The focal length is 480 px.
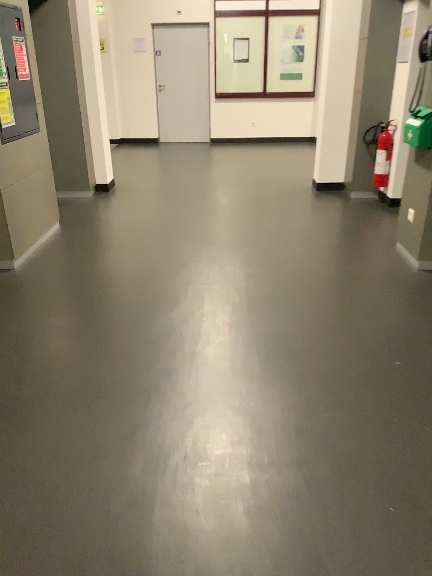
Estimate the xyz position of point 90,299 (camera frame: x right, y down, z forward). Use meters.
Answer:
(-0.81, 0.11, 3.08)

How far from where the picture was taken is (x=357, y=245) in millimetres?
3990

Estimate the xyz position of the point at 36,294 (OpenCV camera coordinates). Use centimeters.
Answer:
(-118, 9, 315)

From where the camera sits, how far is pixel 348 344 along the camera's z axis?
2.57m

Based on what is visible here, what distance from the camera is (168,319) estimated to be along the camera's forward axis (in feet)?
9.31

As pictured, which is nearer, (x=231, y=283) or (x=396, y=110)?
(x=231, y=283)

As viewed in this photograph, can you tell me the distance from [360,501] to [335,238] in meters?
2.80

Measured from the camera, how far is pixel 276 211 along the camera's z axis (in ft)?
16.0

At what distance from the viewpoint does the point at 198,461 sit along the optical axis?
1818 mm

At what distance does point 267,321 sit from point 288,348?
300 mm

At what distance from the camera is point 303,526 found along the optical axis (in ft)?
5.12

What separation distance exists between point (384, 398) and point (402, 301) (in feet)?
3.39

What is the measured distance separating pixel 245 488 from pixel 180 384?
26.6 inches

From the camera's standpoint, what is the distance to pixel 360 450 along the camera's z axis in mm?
1866

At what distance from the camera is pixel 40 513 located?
1.61 m

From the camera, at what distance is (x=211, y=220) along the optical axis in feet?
15.1

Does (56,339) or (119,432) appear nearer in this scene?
(119,432)

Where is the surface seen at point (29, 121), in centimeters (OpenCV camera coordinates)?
(-140, -120, 358)

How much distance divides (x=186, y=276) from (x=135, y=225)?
1316 mm

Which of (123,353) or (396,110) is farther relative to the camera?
(396,110)

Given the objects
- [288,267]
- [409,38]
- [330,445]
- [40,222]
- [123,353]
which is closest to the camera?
[330,445]

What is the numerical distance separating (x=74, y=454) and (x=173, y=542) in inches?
22.2

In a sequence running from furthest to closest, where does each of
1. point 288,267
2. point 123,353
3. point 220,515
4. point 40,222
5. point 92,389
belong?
point 40,222 → point 288,267 → point 123,353 → point 92,389 → point 220,515
